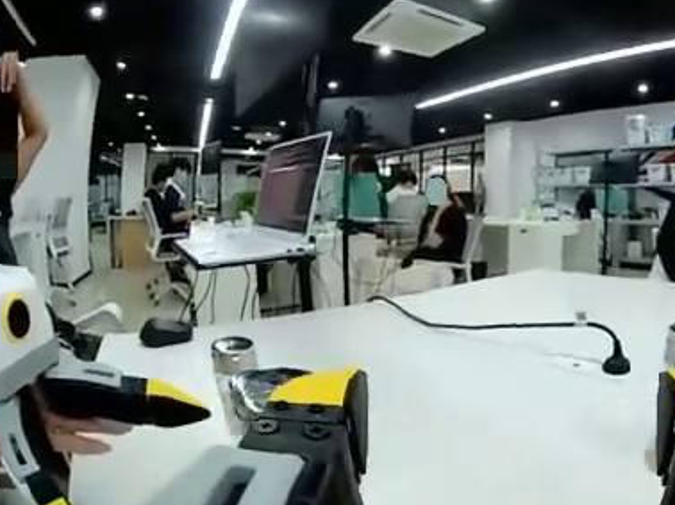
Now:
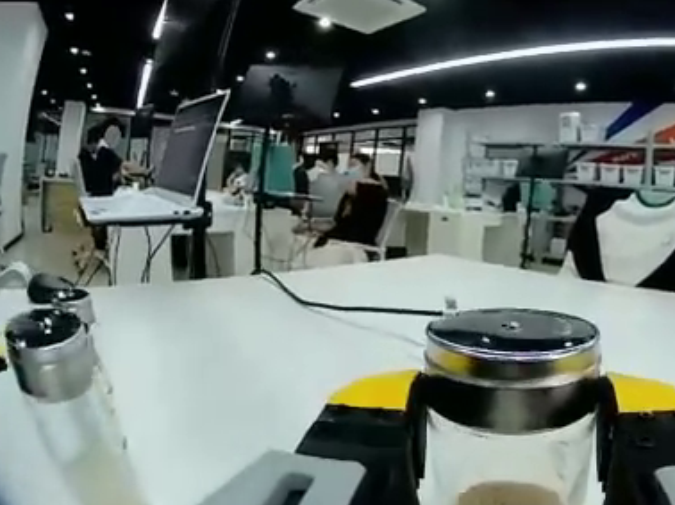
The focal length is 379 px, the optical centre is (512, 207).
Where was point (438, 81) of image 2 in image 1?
[503, 96]
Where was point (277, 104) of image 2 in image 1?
[354, 134]
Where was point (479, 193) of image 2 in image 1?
[553, 203]
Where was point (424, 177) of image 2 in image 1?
[496, 191]
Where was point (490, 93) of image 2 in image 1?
[554, 103]
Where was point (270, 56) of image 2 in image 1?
[333, 86]
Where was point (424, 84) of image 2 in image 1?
[490, 101]
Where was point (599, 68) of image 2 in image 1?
[658, 69]
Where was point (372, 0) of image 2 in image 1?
[430, 25]
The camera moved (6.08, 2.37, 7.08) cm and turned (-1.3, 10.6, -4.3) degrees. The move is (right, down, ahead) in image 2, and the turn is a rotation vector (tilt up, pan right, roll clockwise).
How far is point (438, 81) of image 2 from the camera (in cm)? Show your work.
Match in image 1: (503, 96)
Lens distortion: too large to triangulate
Estimated depth ≈ 569.6 cm
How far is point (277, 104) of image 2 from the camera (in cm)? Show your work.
Match in image 1: (354, 134)
Lens distortion: too large to triangulate
Estimated depth ≈ 167.4 cm
